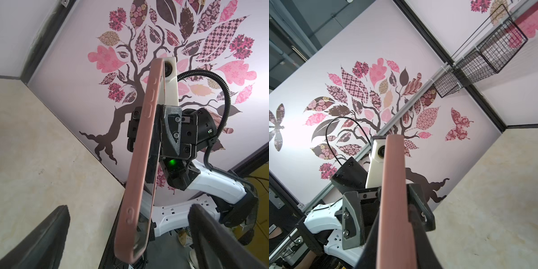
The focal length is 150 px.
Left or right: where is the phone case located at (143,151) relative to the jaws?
right
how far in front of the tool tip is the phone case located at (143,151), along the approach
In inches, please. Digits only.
0.7
